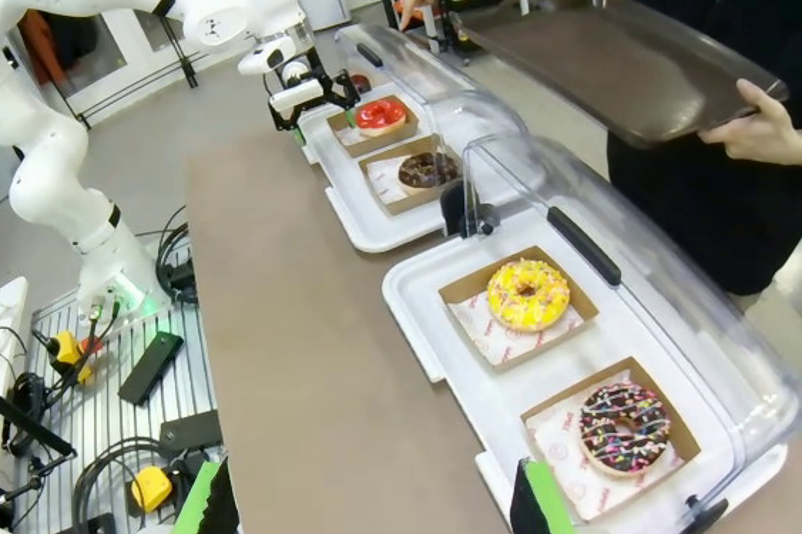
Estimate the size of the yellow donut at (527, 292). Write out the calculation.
Physical size: about 9.6 cm
Opposite edges: (487, 295), (569, 295)
Apparent size = 569 - 487 = 82 px
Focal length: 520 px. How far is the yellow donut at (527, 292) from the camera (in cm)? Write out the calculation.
Depth = focal length * physical size / apparent size = 520 * 9.6 / 82 = 60.9 cm
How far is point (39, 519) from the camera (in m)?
0.77
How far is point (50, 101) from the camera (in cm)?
345.5
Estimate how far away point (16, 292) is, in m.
1.11
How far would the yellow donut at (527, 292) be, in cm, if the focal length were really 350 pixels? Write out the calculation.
Depth = focal length * physical size / apparent size = 350 * 9.6 / 82 = 41.0 cm
